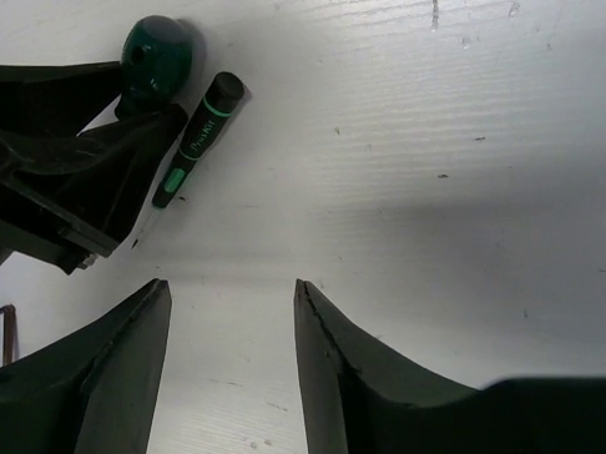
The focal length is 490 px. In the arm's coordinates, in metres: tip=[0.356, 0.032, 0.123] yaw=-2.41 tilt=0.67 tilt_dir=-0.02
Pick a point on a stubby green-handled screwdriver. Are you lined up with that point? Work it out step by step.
Stubby green-handled screwdriver: at (222, 97)
Going straight down, the gripper lands at: (355, 183)
Gap right in the picture ≈ -0.065 m
Gap up in the picture ≈ 0.037 m
Picture right, in the arm's axes = (cos(yaw), sin(yaw)) = (cos(-2.41), sin(-2.41)) = (-0.744, -0.668)
Picture up, in the arm's axes = (-sin(yaw), cos(yaw)) = (0.668, -0.744)
Move = gap right × picture right + gap up × picture up = -0.065 × (-0.744, -0.668) + 0.037 × (0.668, -0.744) = (0.073, 0.016) m
Target = tip + move = (0.356, 0.032) + (0.073, 0.016) = (0.429, 0.048) m
Distance to move = √(0.073² + 0.016²) = 0.075 m
Lined up (within 0.02 m)? 0.075 ≥ 0.02, so no
